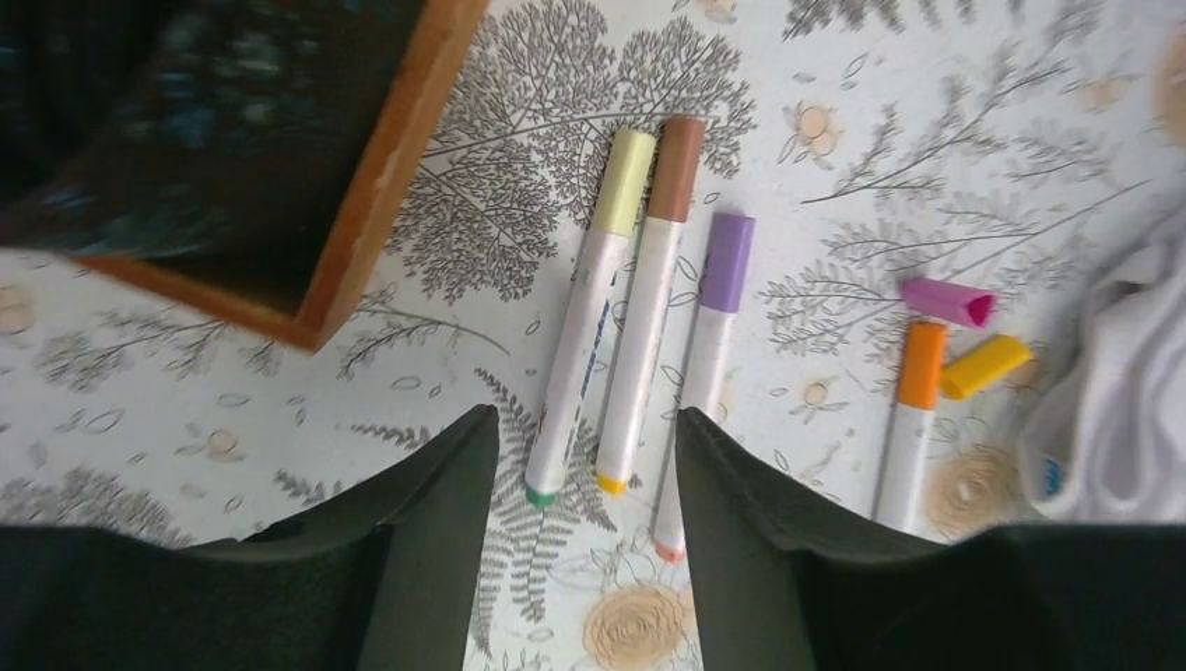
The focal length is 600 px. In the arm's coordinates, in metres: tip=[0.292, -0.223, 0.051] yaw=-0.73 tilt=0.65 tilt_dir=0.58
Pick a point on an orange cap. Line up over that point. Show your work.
Orange cap: pixel (919, 366)
Where the gripper would land: (558, 364)
Error right in the image ≈ 0.131 m
Error up in the image ≈ -0.007 m
Image right, in the arm's axes = (cos(yaw), sin(yaw)) = (cos(-0.73), sin(-0.73)) = (0.745, -0.667)
Image up, in the arm's axes = (-sin(yaw), cos(yaw)) = (0.667, 0.745)
Move = error right × image right + error up × image up = 0.131 × (0.745, -0.667) + (-0.007) × (0.667, 0.745) = (0.093, -0.093) m
Target = tip + move = (0.292, -0.223) + (0.093, -0.093) = (0.385, -0.316) m
Length of the move = √(0.093² + (-0.093)²) = 0.132 m
Already lined up (within 0.02 m)? 0.132 ≥ 0.02, so no
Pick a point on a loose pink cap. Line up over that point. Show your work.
Loose pink cap: pixel (948, 301)
Where the gripper would land: (558, 364)
Error right in the image ≈ 0.124 m
Error up in the image ≈ 0.021 m
Image right, in the arm's axes = (cos(yaw), sin(yaw)) = (cos(-0.73), sin(-0.73)) = (0.745, -0.667)
Image up, in the arm's axes = (-sin(yaw), cos(yaw)) = (0.667, 0.745)
Move = error right × image right + error up × image up = 0.124 × (0.745, -0.667) + 0.021 × (0.667, 0.745) = (0.106, -0.067) m
Target = tip + move = (0.292, -0.223) + (0.106, -0.067) = (0.398, -0.290) m
Length of the move = √(0.106² + (-0.067)²) = 0.125 m
Already lined up (within 0.02 m)? 0.125 ≥ 0.02, so no
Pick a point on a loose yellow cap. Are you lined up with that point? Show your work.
Loose yellow cap: pixel (983, 366)
Where the gripper would land: (558, 364)
Error right in the image ≈ 0.157 m
Error up in the image ≈ -0.007 m
Image right, in the arm's axes = (cos(yaw), sin(yaw)) = (cos(-0.73), sin(-0.73)) = (0.745, -0.667)
Image up, in the arm's axes = (-sin(yaw), cos(yaw)) = (0.667, 0.745)
Move = error right × image right + error up × image up = 0.157 × (0.745, -0.667) + (-0.007) × (0.667, 0.745) = (0.112, -0.110) m
Target = tip + move = (0.292, -0.223) + (0.112, -0.110) = (0.404, -0.333) m
Length of the move = √(0.112² + (-0.110)²) = 0.157 m
Lined up (within 0.02 m)? 0.157 ≥ 0.02, so no
